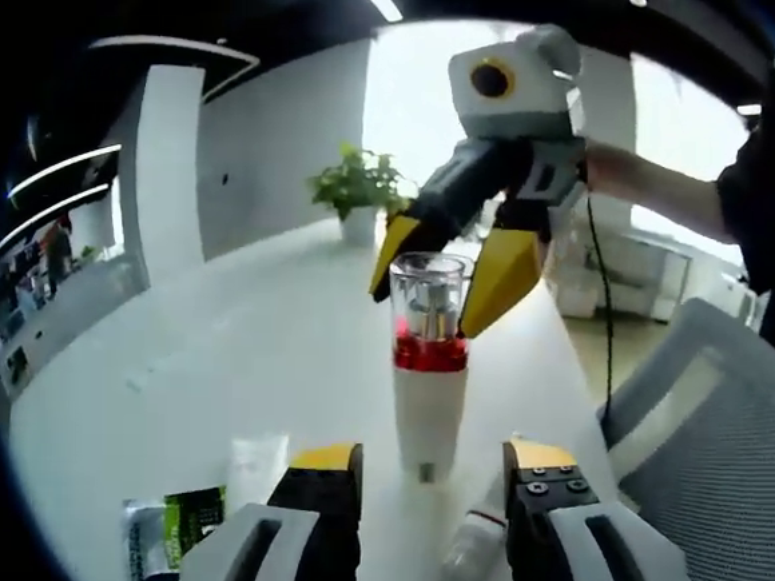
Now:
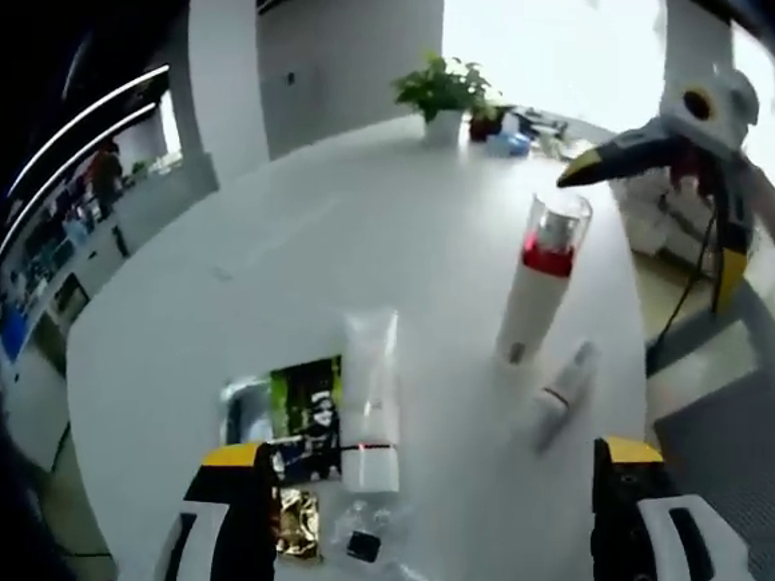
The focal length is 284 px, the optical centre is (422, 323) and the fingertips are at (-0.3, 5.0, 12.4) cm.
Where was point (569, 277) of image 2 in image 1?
[466, 368]
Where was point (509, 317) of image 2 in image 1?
[403, 432]
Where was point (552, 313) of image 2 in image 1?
[456, 417]
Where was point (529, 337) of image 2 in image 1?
[436, 452]
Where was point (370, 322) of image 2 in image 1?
[258, 448]
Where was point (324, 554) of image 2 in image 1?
out of view
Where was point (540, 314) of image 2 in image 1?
[440, 422]
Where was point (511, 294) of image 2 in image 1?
[397, 404]
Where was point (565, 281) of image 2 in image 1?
[462, 374]
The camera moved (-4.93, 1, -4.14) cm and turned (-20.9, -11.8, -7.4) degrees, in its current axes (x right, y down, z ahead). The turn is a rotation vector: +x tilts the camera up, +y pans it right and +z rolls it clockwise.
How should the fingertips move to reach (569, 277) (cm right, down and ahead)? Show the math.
In image 1: (466, 368)
Lens distortion: too large to triangulate
Estimated depth ≈ 17.0 cm
Right of the camera ≈ 9.9 cm
Down from the camera ≈ -3.1 cm
Offset = (right, down, depth) - fingertips = (9.9, -3.1, 17.0) - (-0.3, 5.0, 12.4) = (10.2, -8.1, 4.6) cm
Between the fingers? no
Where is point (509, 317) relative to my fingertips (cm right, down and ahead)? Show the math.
In image 1: (403, 432)
Lens distortion: too large to triangulate
Estimated depth ≈ 21.9 cm
Right of the camera ≈ 7.0 cm
Down from the camera ≈ -0.5 cm
Offset = (right, down, depth) - fingertips = (7.0, -0.5, 21.9) - (-0.3, 5.0, 12.4) = (7.3, -5.5, 9.5) cm
Between the fingers? no
